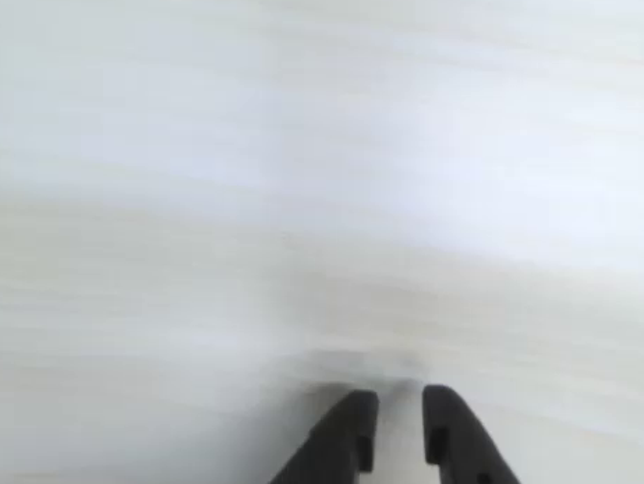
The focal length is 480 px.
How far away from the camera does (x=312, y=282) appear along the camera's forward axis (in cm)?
12.2

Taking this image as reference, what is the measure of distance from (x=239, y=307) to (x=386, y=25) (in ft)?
0.263

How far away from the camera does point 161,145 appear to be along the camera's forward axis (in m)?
0.122

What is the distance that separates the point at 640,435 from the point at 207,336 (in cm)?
11.3

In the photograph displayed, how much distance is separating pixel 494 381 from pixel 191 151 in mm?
96

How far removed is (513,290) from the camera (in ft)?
0.400

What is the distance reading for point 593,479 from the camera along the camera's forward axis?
0.121 metres

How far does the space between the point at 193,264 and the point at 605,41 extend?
0.390ft

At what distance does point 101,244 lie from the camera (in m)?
0.121

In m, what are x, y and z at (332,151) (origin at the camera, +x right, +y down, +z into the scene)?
(0.003, -0.023, 0.122)

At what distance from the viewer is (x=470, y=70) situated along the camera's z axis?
0.404ft

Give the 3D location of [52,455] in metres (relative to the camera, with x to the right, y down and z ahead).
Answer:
(-0.067, 0.053, 0.120)

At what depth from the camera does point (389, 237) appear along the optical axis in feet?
0.400

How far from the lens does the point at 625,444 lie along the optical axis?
0.121 m

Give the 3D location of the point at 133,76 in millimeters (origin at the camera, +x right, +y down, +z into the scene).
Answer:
(-47, -41, 123)

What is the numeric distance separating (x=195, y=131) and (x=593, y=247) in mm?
105

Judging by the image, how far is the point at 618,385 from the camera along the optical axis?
4.78 inches

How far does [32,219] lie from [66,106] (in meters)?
0.029
